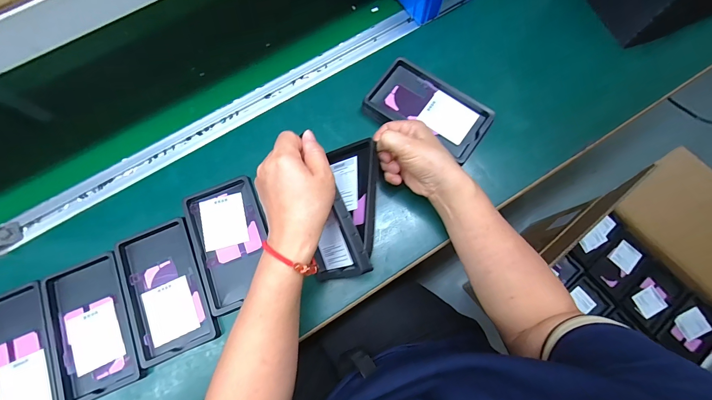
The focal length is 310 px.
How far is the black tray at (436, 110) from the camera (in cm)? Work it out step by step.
Endpoints: (377, 82), (479, 142)
Actual size ≈ 16.5 cm
Size in the image = √((479 − 377)² + (142 − 82)²) = 118 px
Distance from the camera = focal length × actual size ÷ size in the image = 310 × 16.5 ÷ 118 = 43.3 cm
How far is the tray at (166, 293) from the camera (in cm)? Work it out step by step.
Endpoints: (142, 233), (181, 353)
Actual size ≈ 15.9 cm
Size in the image = √((181 − 142)² + (353 − 233)²) = 126 px
Distance from the camera = focal length × actual size ÷ size in the image = 310 × 15.9 ÷ 126 = 39.1 cm
